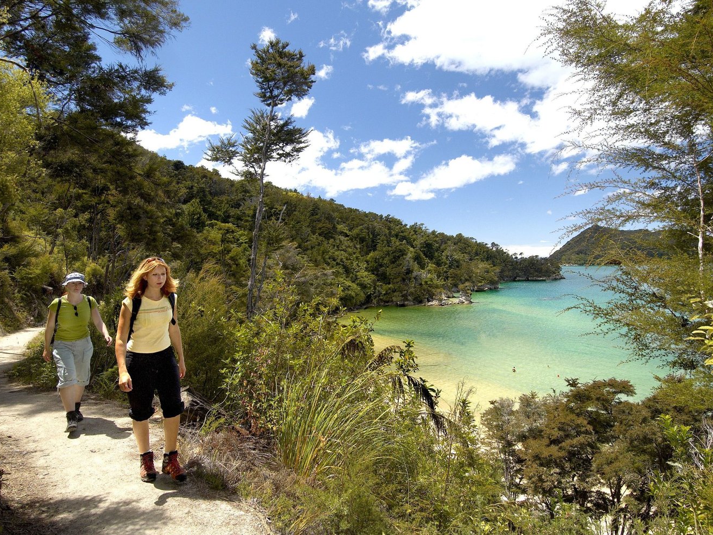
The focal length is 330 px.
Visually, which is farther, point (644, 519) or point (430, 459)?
point (644, 519)

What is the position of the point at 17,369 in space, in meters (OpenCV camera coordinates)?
(-5.10, 1.53, 4.87)

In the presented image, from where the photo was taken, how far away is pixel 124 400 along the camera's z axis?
3983mm

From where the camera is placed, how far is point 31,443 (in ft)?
9.05

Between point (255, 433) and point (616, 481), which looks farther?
point (616, 481)

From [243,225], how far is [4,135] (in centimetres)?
2554

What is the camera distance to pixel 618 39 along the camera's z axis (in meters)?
4.18

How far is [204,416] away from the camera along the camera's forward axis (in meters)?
3.34

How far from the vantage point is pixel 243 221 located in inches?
1087

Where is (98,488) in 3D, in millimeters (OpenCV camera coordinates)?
(-1709, 1459, 2152)

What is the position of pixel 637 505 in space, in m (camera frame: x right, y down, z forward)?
(5.79, 4.92, 6.87)

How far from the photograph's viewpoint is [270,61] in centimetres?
1249

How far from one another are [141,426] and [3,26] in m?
7.56

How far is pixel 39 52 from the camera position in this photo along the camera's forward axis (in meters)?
5.16

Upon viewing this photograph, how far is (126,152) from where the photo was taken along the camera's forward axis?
781 cm

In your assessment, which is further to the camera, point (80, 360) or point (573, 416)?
point (573, 416)

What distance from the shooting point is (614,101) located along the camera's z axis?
16.8 feet

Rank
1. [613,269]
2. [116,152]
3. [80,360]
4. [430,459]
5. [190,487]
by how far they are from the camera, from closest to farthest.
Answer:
[190,487] → [430,459] → [80,360] → [613,269] → [116,152]

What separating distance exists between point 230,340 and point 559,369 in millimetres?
24660

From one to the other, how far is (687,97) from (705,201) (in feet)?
7.98

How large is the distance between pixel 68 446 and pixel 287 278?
2.54 m

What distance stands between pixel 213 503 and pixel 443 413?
2.08 m

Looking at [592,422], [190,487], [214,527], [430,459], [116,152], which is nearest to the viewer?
[214,527]
